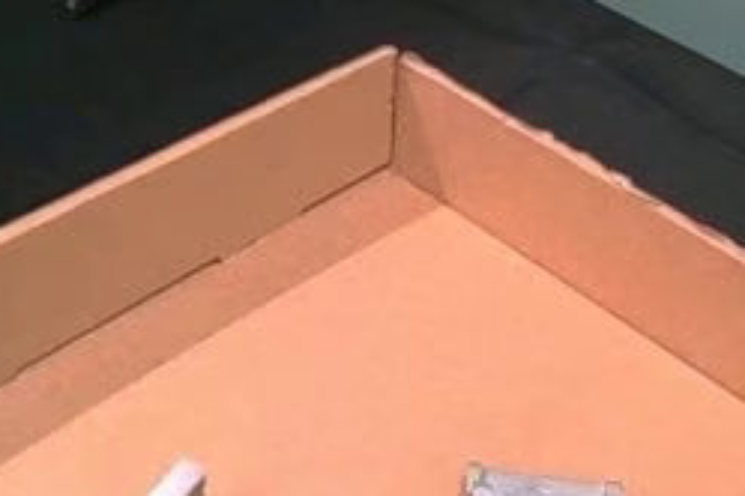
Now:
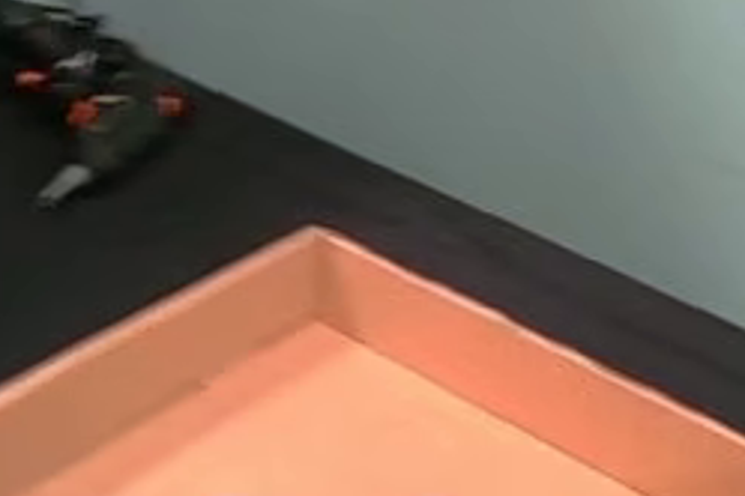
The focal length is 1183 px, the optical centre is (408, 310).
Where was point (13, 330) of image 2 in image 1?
out of view
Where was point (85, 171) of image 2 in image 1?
out of view
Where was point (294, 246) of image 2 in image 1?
[348, 76]
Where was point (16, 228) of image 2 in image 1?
[31, 39]
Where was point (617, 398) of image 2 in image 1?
out of view
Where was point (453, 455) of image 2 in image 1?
[550, 378]
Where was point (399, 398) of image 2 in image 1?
[487, 290]
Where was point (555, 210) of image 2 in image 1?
out of view
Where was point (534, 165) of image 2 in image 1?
out of view
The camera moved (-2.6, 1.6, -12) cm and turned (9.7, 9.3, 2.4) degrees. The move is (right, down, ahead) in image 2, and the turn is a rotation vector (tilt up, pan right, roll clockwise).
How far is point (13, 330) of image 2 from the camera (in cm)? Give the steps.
Match in image 1: out of view, so can't triangulate
Estimated depth ≈ 44.2 cm
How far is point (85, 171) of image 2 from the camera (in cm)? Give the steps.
Match in image 1: out of view, so can't triangulate
Estimated depth ≈ 52.1 cm
